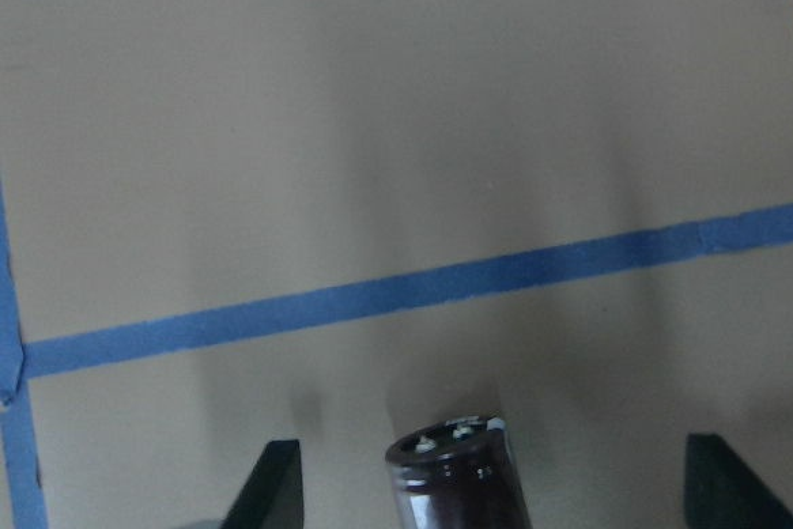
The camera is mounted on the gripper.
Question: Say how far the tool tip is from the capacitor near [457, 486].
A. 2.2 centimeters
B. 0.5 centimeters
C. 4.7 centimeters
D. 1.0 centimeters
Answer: A. 2.2 centimeters

